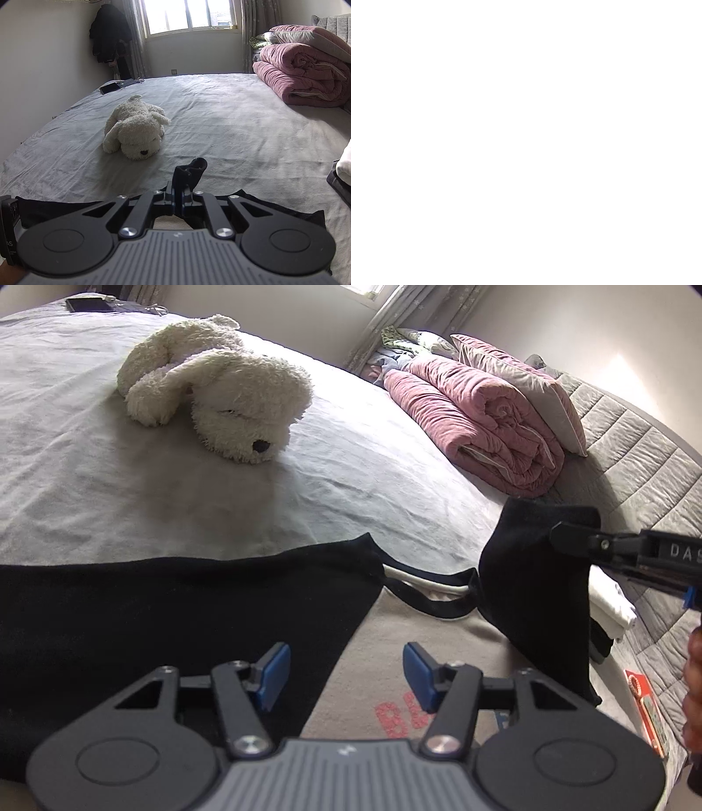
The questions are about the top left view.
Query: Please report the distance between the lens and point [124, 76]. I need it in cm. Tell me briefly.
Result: 233.4 centimeters from the camera.
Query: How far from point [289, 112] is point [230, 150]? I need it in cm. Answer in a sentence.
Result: The distance is about 39.8 centimeters.
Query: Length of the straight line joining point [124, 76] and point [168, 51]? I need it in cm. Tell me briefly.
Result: Somewhere around 79.1 centimeters.
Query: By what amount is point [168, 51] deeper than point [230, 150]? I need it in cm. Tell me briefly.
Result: Around 170.6 centimeters deeper.
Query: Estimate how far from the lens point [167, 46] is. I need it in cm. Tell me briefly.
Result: Estimated at 210.2 centimeters.
